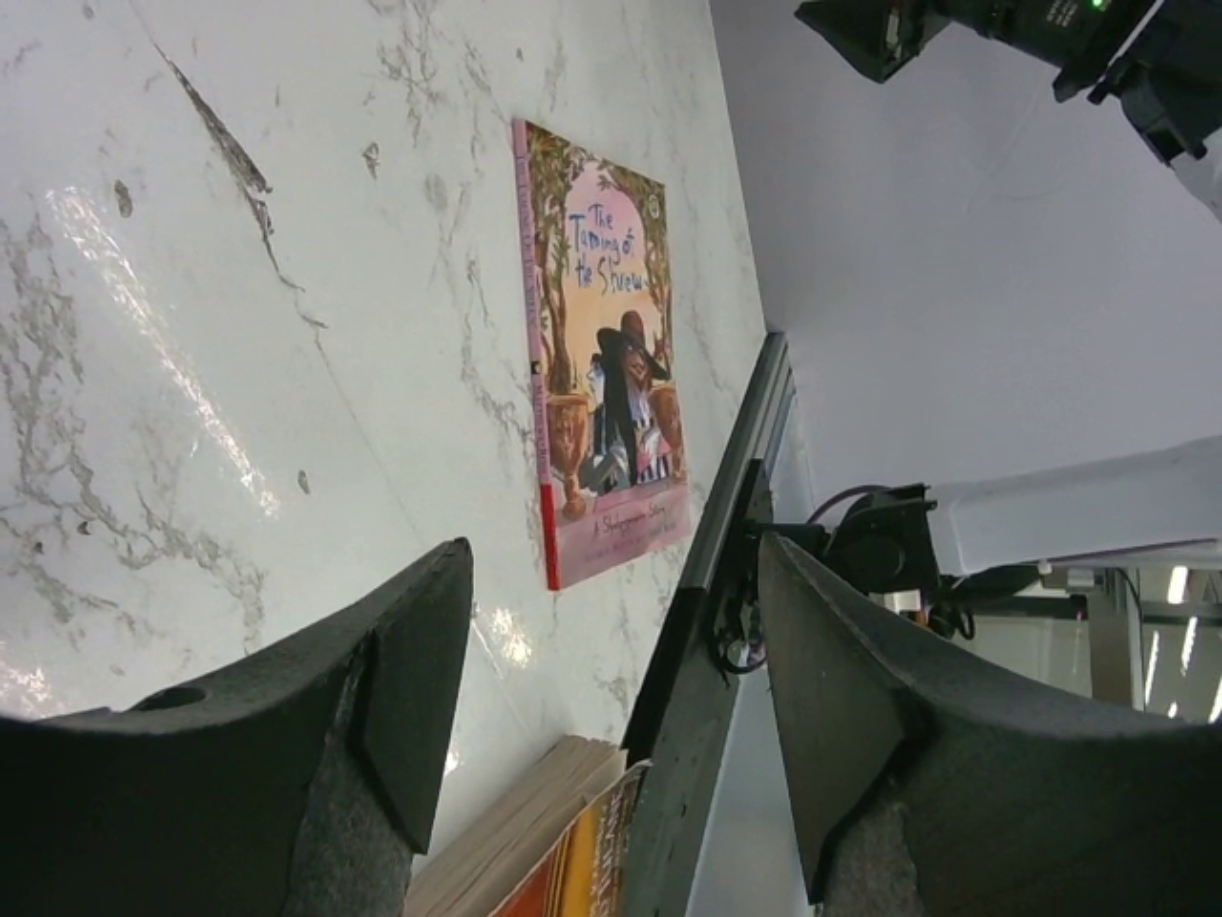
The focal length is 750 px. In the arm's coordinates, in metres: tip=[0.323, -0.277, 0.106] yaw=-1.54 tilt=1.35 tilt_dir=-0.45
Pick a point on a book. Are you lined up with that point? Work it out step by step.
Book: pixel (596, 249)
Where the gripper would land, going straight down: (272, 562)
Offset right in the picture ≈ 0.161 m
Offset up in the picture ≈ 0.151 m
Picture right, in the arm's axes = (cos(yaw), sin(yaw)) = (cos(-1.54), sin(-1.54)) = (0.031, -1.000)
Picture up, in the arm's axes = (-sin(yaw), cos(yaw)) = (1.000, 0.031)
Move = offset right × picture right + offset up × picture up = 0.161 × (0.031, -1.000) + 0.151 × (1.000, 0.031) = (0.156, -0.156) m
New position = tip + move = (0.323, -0.277) + (0.156, -0.156) = (0.479, -0.433) m
Length of the move = √(0.156² + (-0.156)²) = 0.221 m
Lined up (within 0.02 m)? 0.221 ≥ 0.02, so no
